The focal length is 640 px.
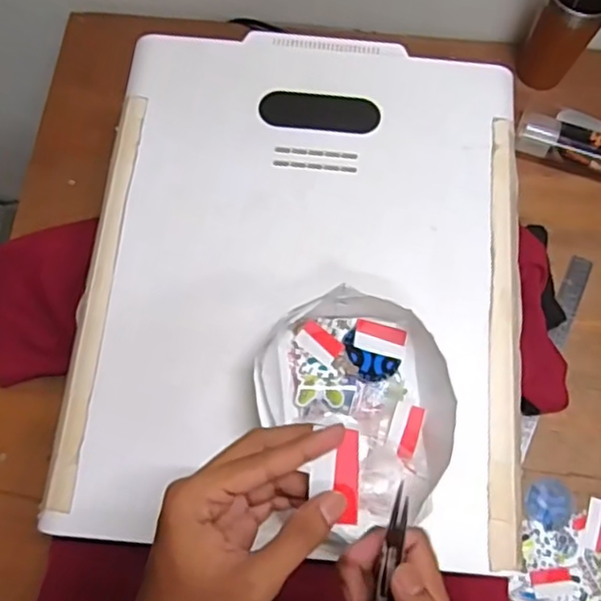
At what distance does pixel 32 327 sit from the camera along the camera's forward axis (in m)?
0.731

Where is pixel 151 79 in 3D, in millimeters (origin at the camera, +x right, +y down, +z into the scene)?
(-153, -228, 655)

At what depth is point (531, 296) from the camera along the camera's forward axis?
2.353 feet

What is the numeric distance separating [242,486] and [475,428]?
0.284 metres

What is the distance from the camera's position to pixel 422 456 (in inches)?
21.37

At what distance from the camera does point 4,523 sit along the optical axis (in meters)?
0.660

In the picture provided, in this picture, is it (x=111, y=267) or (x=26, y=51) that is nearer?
(x=111, y=267)

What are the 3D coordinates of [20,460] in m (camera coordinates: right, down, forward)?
(-0.306, 0.175, 0.695)

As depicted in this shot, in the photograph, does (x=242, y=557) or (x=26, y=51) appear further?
(x=26, y=51)

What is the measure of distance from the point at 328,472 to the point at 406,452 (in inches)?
7.81

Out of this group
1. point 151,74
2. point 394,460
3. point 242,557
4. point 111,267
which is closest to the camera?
point 242,557

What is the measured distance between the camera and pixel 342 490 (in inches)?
14.06

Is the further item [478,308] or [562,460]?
[562,460]

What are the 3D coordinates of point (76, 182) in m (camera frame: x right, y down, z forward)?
(-0.289, -0.153, 0.823)

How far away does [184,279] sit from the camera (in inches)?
23.32

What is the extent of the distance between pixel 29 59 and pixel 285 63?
1264mm

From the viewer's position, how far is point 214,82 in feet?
2.144

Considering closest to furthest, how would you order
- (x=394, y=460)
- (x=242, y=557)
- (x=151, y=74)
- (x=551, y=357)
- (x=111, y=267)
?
(x=242, y=557) → (x=394, y=460) → (x=111, y=267) → (x=151, y=74) → (x=551, y=357)

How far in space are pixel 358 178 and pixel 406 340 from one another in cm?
16.9

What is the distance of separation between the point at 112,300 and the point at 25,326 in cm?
20.6

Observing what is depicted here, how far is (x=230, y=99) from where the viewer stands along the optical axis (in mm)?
650

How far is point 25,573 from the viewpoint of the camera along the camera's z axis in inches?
25.33

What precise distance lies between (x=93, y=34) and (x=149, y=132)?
374mm
